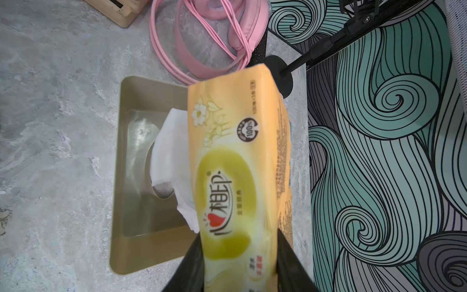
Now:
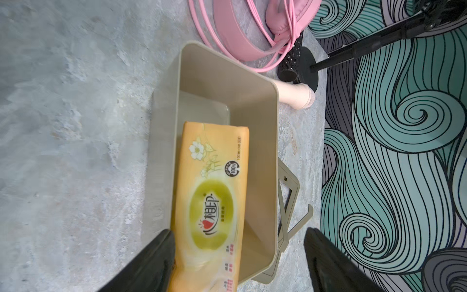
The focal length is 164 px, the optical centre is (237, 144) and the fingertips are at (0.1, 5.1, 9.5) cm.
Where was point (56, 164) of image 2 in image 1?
[53, 175]
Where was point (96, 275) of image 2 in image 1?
[85, 258]
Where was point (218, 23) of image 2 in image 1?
[179, 53]
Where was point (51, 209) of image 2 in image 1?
[50, 208]
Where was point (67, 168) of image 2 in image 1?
[61, 178]
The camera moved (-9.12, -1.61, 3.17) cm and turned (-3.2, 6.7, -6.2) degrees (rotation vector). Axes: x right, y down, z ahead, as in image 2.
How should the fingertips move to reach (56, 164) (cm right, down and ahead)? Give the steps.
Same point in image 1: (53, 175)
Lens distortion: small
With the camera's turn undone = (53, 175) rotated by (3.2, -6.7, 6.2) degrees = (2, 146)
Disparity in x = 2 - 56 = -54 px
Pixels from centre = 2 - 237 = -235 px
Depth = (focal length · move right - pixels from centre · move ahead) / disparity = (164 · (-9.12) - (-235) · 3.17) / (-54) = (-1495.68 - (-744.95)) / (-54) = -750.73 / (-54) = 13.9 cm
Right of the camera ≈ -15.5 cm
Down from the camera ≈ 1.6 cm
Offset = (right, down, depth) - fingertips = (-15.5, 1.6, 13.9) - (0.1, 5.1, 9.5) = (-15.6, -3.5, 4.4) cm
Between the fingers? no
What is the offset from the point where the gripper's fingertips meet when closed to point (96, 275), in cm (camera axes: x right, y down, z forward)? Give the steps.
Same point in image 1: (85, 258)
Lens distortion: small
With the camera's turn undone = (85, 258) rotated by (3.2, -6.7, 6.2) degrees = (39, 239)
Disparity in x = 39 - 96 = -57 px
Pixels from centre = 39 - 237 = -198 px
Depth = (focal length · move right - pixels from centre · move ahead) / disparity = (164 · (-9.12) - (-198) · 3.17) / (-57) = (-1495.68 - (-627.66)) / (-57) = -868.02 / (-57) = 15.2 cm
Right of the camera ≈ -13.1 cm
Down from the camera ≈ 11.4 cm
Offset = (right, down, depth) - fingertips = (-13.1, 11.4, 15.2) - (0.1, 5.1, 9.5) = (-13.2, 6.3, 5.7) cm
Between the fingers? no
